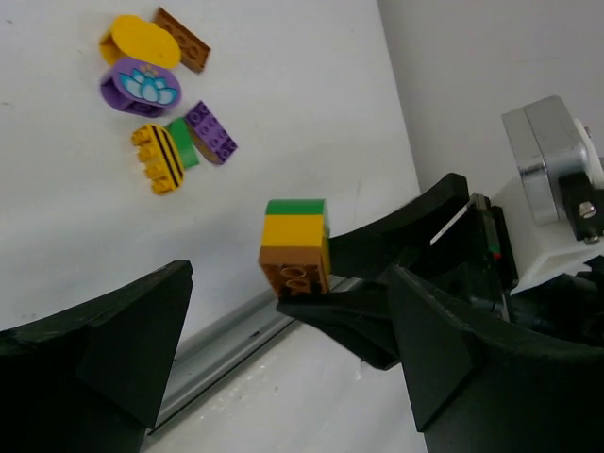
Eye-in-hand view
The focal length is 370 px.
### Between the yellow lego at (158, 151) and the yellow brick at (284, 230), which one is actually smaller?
The yellow brick

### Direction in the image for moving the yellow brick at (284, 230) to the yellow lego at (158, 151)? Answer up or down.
Up

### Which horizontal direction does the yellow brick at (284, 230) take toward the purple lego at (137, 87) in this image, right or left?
Left

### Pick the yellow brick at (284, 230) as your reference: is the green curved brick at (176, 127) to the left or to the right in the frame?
Left

